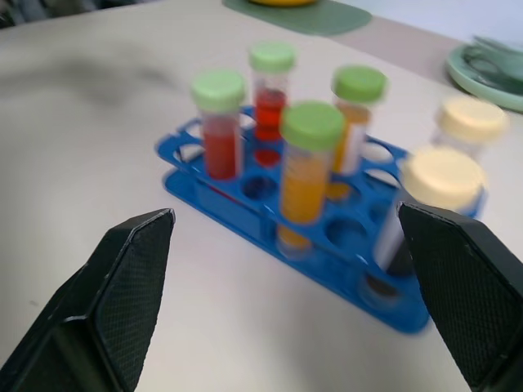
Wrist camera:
Input: In a pixel editor, which arrow, right or left, would you hold to drag a marker placed on the pale yellow cap at <444, 179> over to the green cap at <313, 126>?
Output: Left
Input: With the least rotation, the arm should get the pale yellow cap at <444, 179> off the edge of the image. Should the camera yaw left or right?
Output: Left
